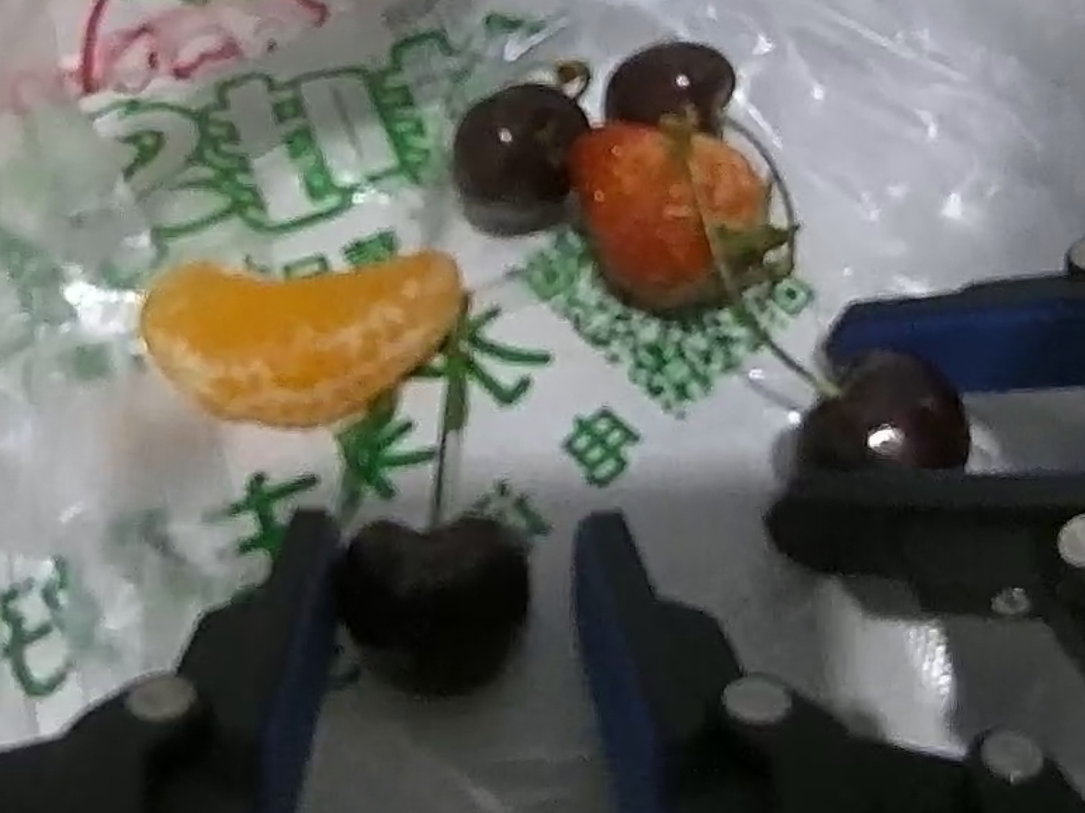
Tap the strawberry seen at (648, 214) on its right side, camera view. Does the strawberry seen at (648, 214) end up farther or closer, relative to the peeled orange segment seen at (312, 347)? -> Closer
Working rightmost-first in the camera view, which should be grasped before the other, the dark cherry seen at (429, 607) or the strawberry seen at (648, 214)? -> The strawberry
